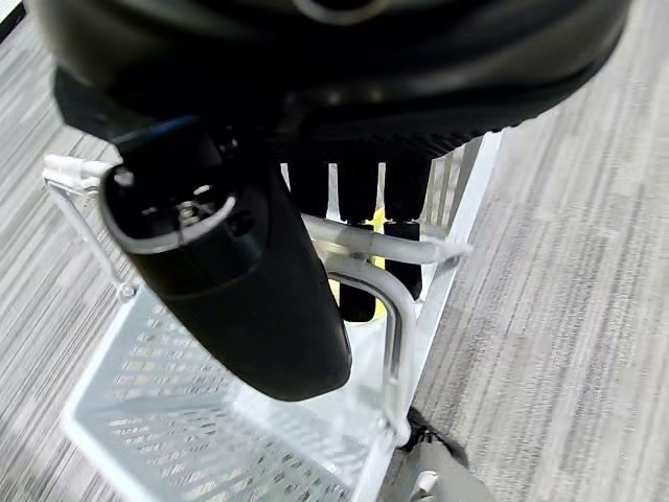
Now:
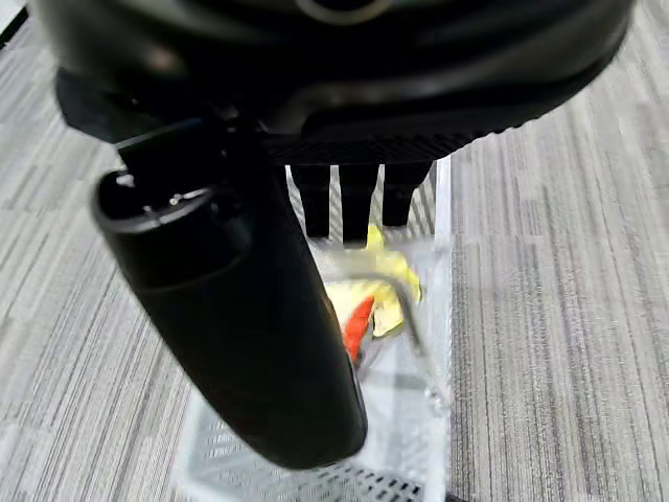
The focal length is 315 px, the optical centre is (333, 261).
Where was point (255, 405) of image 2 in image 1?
on the gripper
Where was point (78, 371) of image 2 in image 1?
hidden
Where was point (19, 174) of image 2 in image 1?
hidden
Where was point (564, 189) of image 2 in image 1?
[658, 191]
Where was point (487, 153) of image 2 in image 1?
[591, 128]
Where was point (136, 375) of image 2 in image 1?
hidden
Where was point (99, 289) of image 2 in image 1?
hidden
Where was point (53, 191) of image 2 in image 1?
hidden
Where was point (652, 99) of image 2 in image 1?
out of view
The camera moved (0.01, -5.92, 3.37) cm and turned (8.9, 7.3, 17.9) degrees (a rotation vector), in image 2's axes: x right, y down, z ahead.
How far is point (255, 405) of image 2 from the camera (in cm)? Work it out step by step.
Same point in image 1: it moves with the camera, so can't triangulate
Depth by eye ≈ 7.5 cm
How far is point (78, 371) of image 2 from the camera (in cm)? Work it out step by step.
Same point in image 1: hidden, so can't triangulate
Depth by eye ≈ 74.2 cm
